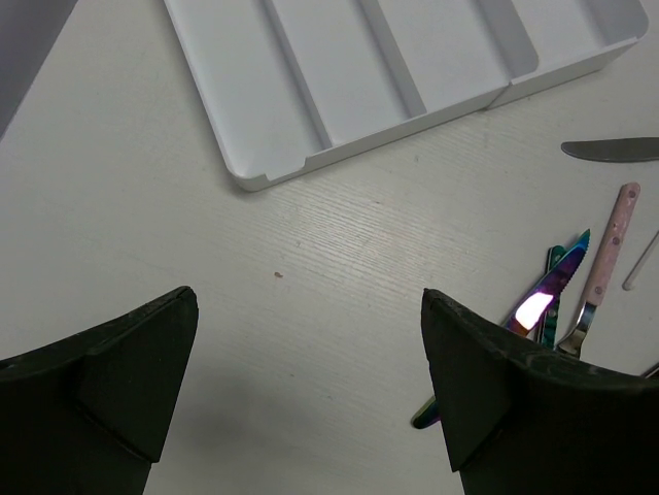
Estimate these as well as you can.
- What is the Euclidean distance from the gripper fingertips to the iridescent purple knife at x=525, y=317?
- 9.8 in
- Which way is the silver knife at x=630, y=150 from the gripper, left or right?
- right
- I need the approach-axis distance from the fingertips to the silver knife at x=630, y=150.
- 8.5 in
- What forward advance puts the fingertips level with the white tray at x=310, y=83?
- 9.7 in
